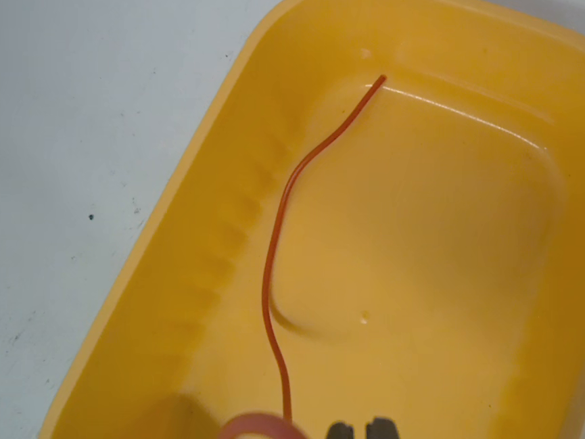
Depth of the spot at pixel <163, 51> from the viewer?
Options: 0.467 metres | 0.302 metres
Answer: 0.302 metres
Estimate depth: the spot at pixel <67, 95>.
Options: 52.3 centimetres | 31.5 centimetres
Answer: 31.5 centimetres
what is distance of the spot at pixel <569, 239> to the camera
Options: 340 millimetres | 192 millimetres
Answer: 192 millimetres
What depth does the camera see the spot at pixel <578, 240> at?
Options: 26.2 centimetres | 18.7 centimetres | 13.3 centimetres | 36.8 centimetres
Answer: 18.7 centimetres
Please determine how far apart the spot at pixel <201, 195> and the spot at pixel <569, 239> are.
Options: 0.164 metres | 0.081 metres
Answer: 0.164 metres
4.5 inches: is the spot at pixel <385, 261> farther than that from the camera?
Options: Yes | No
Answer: Yes
